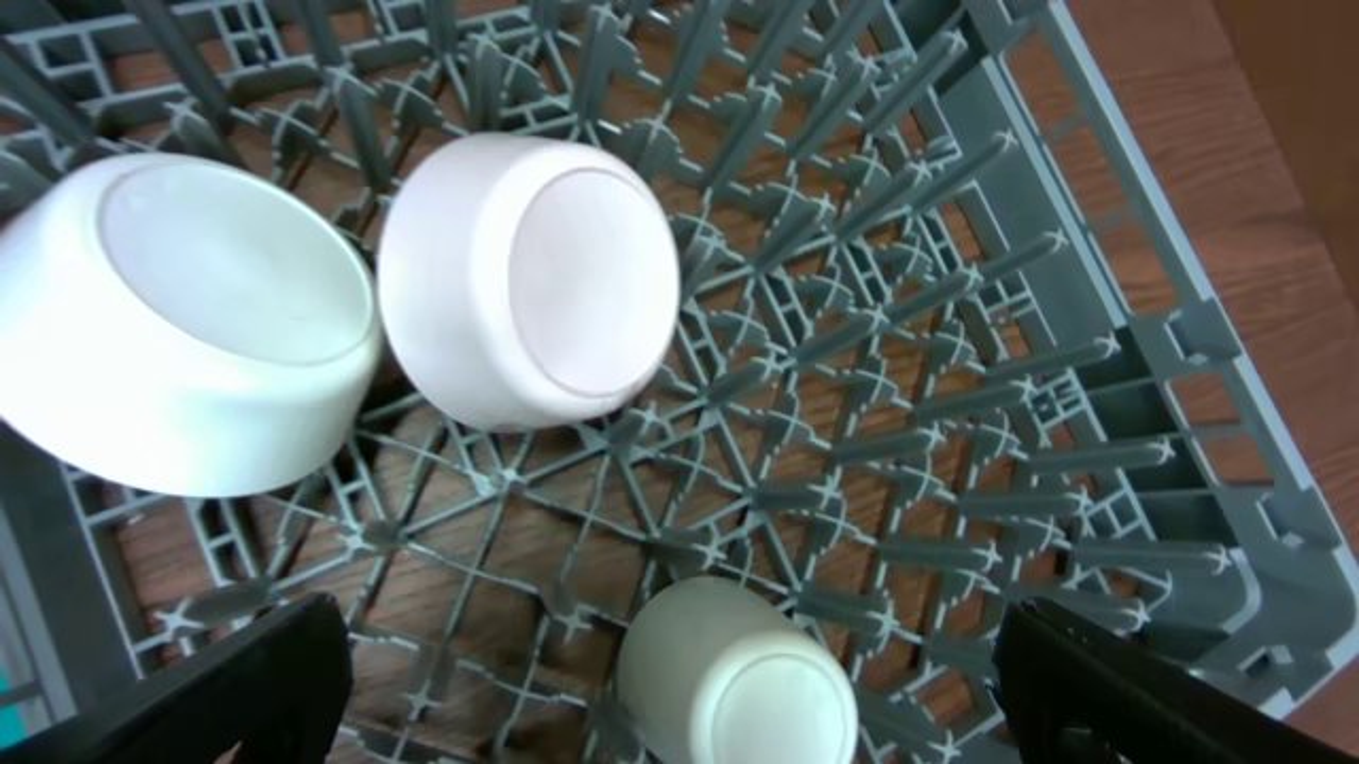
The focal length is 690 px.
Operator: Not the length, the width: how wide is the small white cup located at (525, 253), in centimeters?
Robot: 11.0
